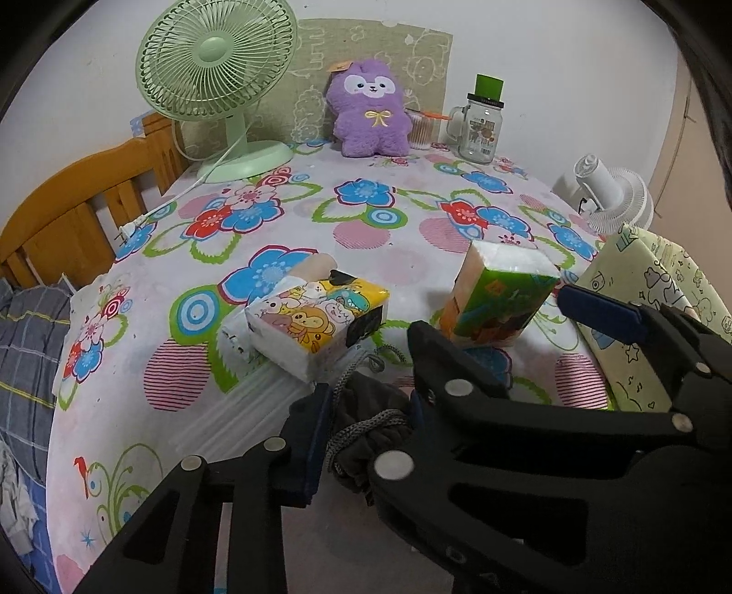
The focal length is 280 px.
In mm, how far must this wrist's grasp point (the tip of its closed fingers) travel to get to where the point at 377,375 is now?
37

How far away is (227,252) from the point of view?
23.9 cm

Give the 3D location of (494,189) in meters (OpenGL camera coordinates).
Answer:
(0.197, 0.203, -0.376)

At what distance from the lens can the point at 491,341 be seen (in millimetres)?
176

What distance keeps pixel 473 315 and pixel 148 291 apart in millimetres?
270

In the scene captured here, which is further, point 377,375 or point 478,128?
point 478,128

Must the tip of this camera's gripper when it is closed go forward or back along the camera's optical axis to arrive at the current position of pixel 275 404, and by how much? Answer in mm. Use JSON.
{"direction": "forward", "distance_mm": 22}

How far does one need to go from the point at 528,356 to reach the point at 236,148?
49.0 cm

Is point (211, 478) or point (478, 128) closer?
point (211, 478)

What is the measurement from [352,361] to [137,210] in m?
0.660

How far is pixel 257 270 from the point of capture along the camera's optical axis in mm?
219

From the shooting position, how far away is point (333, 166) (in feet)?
1.278

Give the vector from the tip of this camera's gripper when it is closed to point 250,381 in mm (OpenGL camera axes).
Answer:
(-73, -3, -29)

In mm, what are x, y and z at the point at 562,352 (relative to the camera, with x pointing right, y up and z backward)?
(154, -26, -185)

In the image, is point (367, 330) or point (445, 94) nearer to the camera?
point (367, 330)

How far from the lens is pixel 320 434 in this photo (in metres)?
0.086

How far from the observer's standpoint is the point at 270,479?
2.49 inches

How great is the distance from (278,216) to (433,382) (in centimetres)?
26.9

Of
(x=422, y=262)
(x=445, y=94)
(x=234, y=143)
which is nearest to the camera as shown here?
(x=422, y=262)

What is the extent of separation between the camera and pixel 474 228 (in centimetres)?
28.8

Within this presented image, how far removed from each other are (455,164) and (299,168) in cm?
27.9

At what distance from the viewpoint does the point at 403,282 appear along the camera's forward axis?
0.730ft

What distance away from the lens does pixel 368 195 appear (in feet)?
1.059

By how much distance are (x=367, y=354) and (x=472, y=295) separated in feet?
0.239

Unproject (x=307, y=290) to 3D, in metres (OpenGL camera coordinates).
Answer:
(-0.036, 0.017, -0.163)

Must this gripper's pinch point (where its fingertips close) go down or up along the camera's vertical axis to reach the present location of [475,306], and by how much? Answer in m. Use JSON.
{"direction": "up", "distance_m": 0.042}

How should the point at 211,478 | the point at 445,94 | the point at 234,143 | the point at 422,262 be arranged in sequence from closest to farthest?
the point at 211,478, the point at 422,262, the point at 234,143, the point at 445,94
